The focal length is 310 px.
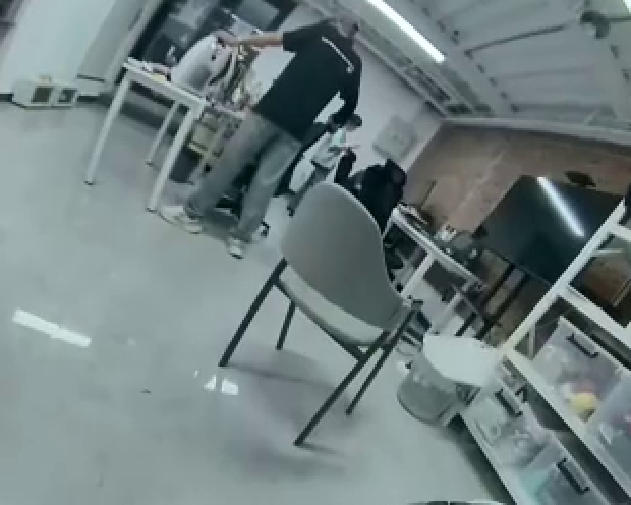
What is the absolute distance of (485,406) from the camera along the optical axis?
3.970ft

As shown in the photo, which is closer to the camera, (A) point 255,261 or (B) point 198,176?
(A) point 255,261

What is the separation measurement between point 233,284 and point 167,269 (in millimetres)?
368

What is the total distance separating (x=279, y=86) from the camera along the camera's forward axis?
6.367 ft

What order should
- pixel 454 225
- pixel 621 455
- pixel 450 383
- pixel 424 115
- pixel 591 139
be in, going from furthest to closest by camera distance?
pixel 424 115 > pixel 454 225 > pixel 591 139 > pixel 450 383 > pixel 621 455

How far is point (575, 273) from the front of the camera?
1.17 meters

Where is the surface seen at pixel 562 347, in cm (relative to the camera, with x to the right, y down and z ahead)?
(106.9, 36.8, 101.5)

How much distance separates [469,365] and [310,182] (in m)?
3.66

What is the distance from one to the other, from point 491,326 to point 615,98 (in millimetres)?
2363

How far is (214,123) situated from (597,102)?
14.067 ft

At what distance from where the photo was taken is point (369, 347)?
3.115 ft

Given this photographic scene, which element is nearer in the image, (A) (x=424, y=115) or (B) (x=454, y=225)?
(B) (x=454, y=225)

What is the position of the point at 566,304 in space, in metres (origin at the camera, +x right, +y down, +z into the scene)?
(1.229, 0.191, 1.189)

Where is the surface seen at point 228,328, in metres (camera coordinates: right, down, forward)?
(-0.407, 0.331, 1.473)

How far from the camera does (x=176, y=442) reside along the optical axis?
82.5cm

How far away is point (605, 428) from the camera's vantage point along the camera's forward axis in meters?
0.63

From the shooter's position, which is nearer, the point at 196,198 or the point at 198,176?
the point at 196,198

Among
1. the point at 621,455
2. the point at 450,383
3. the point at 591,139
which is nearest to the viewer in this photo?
the point at 621,455

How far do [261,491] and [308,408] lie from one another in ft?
1.48

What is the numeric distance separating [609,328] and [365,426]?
118.8cm

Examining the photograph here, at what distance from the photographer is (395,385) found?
64.28 inches

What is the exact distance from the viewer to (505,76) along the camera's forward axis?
331.1 centimetres

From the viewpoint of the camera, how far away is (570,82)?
2.40 m
